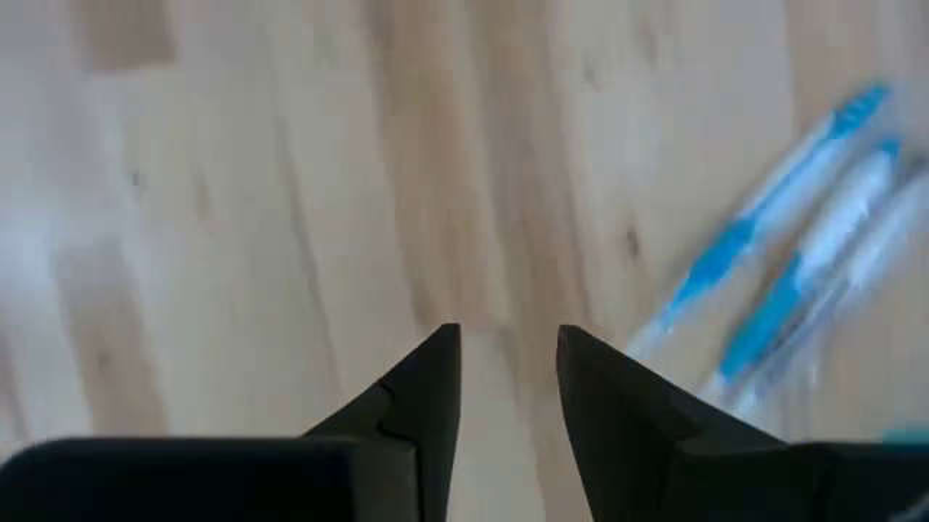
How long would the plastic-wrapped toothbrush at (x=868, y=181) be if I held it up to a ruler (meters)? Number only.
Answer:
0.128
